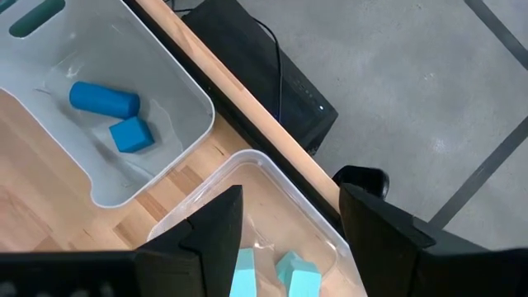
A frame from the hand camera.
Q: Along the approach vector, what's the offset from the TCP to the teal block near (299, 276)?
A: Approximately 10.8 centimetres
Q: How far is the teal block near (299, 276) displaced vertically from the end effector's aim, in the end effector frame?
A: Down by 15.6 centimetres
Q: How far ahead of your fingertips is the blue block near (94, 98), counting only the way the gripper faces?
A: Approximately 19.1 centimetres
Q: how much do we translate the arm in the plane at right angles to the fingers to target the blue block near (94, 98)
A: Left by 19.9 centimetres / up by 0.6 centimetres
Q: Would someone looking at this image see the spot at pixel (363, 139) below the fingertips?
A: No
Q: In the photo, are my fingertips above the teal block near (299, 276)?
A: Yes
